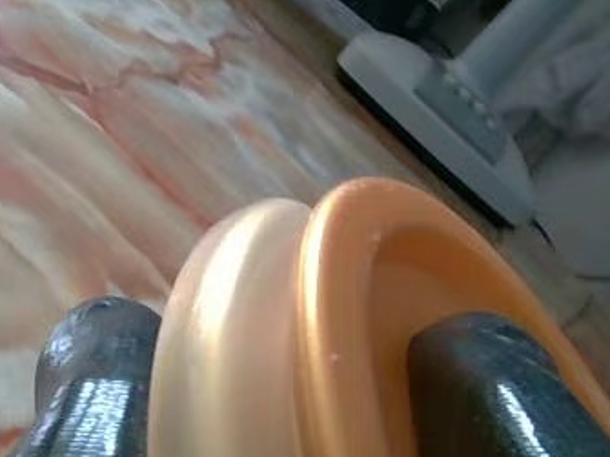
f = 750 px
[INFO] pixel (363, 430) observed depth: 0.072 meters
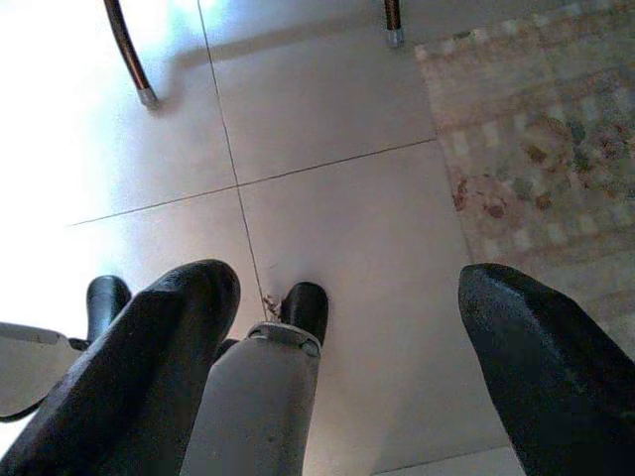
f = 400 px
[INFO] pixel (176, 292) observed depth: 0.075 meters
